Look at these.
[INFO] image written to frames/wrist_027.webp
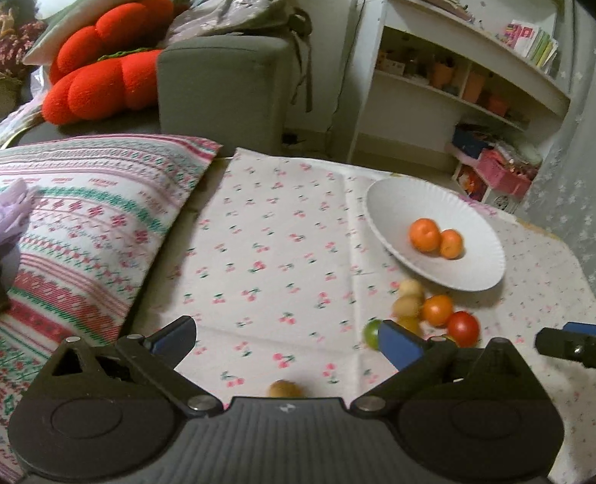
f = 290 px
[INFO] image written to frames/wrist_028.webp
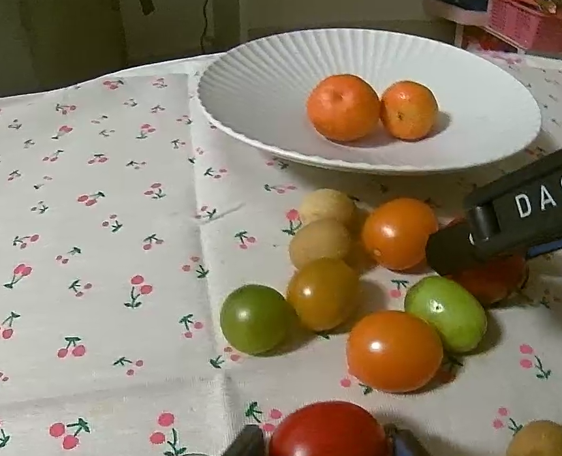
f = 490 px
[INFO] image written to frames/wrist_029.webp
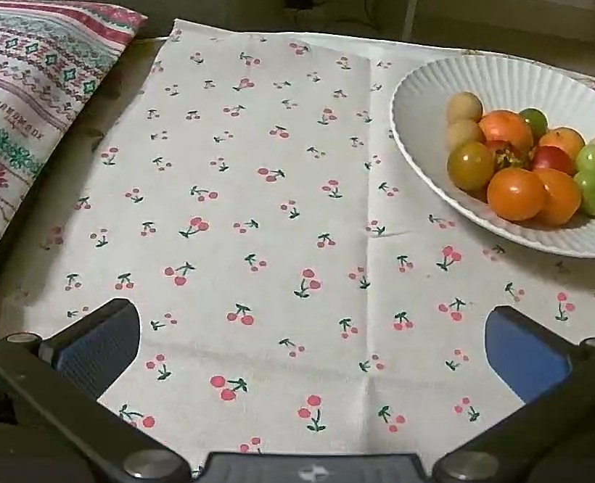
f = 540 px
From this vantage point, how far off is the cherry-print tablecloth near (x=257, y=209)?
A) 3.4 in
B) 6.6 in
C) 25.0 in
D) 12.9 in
D)
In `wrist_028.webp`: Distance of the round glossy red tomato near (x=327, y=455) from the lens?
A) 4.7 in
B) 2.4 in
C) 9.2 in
A)
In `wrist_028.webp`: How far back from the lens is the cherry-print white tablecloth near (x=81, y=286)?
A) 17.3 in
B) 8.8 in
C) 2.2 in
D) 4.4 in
B)
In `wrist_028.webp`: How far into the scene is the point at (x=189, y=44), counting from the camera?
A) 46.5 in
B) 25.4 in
A)
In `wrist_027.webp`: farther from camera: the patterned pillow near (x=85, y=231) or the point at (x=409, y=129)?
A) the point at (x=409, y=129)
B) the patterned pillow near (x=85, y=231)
A)
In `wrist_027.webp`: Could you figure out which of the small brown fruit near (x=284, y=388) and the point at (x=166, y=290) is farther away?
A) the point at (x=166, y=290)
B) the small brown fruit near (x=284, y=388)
A)
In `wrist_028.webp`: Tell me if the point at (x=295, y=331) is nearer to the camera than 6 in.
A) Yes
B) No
B)
